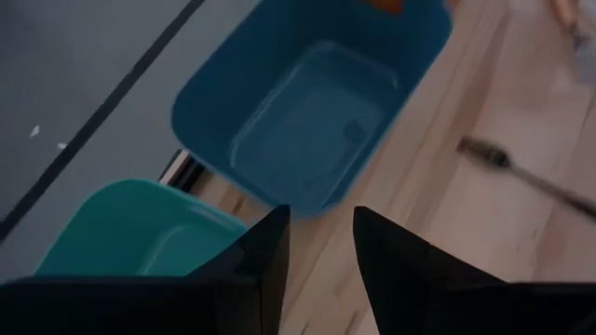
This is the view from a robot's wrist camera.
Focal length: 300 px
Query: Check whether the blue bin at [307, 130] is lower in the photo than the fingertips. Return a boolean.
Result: false
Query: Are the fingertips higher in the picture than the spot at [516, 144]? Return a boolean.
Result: false
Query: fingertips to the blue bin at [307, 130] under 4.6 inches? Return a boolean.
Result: false
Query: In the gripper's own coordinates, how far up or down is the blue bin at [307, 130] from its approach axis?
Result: down 1.1 inches
